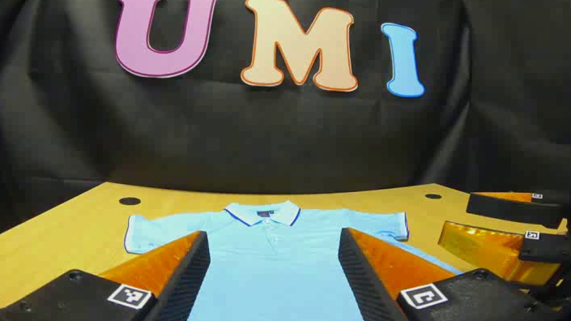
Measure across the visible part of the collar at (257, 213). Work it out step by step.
Real span: about 15.2 cm
Edge pixels: (227, 213), (299, 213)
Span in pixels = 299 - 227 = 72 px
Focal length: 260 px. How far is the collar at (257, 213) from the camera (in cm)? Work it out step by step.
Depth = focal length * real span / span in pixels = 260 * 15.2 / 72 = 54.9 cm
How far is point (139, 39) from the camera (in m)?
0.607
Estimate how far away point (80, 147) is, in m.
0.576
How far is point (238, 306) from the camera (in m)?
0.221
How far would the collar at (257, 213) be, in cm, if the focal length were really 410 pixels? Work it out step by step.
Depth = focal length * real span / span in pixels = 410 * 15.2 / 72 = 86.6 cm
